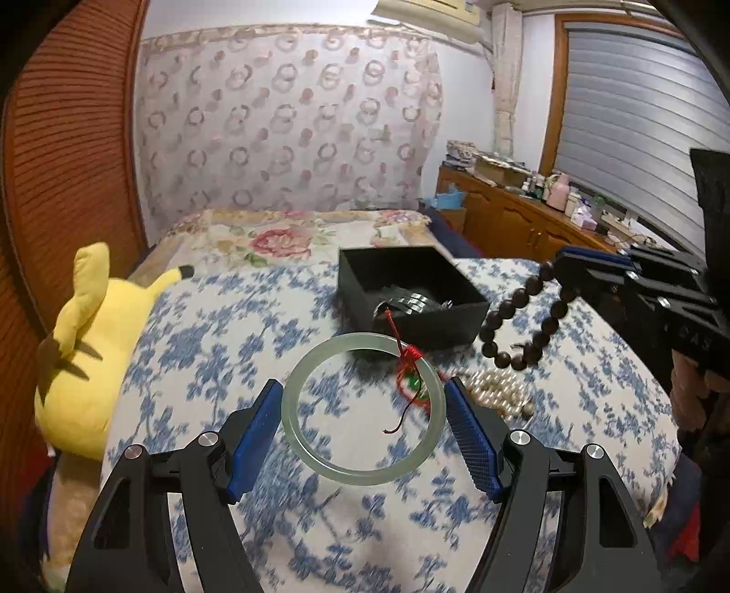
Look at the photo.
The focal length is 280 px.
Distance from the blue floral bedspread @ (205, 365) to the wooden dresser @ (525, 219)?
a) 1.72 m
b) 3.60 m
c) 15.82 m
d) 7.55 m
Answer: a
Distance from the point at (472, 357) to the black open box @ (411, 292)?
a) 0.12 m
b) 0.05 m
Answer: a
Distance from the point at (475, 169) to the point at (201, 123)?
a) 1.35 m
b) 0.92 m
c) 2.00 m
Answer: c
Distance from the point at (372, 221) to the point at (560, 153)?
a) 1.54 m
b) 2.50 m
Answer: a
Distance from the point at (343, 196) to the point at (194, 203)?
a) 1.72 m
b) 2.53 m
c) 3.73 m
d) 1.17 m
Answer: d
